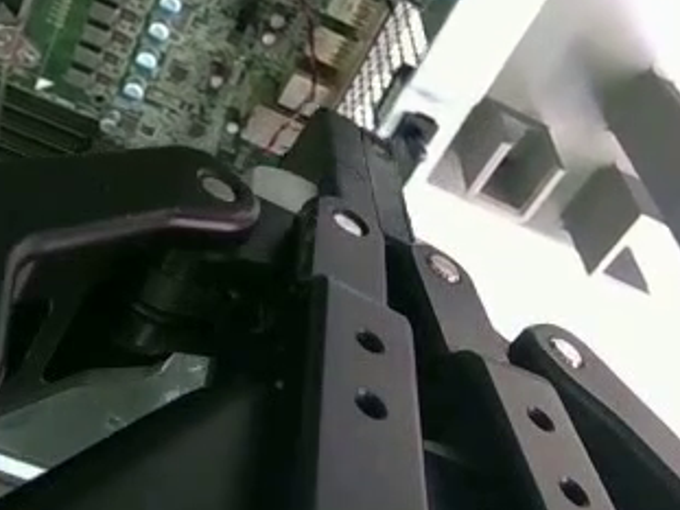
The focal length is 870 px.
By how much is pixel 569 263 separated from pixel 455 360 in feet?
1.12

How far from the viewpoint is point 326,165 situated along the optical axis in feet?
0.46

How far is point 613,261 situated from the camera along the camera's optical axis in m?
0.40

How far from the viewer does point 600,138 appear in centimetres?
39.0

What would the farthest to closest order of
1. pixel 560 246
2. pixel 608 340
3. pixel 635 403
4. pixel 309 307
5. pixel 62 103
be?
pixel 608 340 > pixel 560 246 > pixel 62 103 > pixel 635 403 > pixel 309 307

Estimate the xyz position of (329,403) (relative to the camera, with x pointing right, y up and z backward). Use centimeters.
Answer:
(-0.1, -1.3, -8.0)

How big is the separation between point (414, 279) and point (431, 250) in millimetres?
10

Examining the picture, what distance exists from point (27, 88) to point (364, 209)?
271 mm

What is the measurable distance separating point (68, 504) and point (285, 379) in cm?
2.9

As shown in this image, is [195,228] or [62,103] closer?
[195,228]

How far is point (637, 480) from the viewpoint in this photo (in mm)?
104

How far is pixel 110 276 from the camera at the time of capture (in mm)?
99

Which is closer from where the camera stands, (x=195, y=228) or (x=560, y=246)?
(x=195, y=228)

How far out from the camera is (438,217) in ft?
1.37

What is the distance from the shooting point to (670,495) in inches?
3.99

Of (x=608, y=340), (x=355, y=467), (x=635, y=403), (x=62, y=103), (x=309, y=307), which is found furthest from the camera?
(x=608, y=340)

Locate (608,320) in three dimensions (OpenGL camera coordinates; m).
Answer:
(0.137, -0.033, -0.455)

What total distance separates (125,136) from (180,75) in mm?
39

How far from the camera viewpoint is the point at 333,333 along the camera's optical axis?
9.0 cm

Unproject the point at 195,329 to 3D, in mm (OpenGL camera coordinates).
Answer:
(-18, -9, -110)

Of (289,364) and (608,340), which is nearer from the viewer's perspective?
(289,364)

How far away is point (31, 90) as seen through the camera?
14.00 inches

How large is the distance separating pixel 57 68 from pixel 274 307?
0.28 m
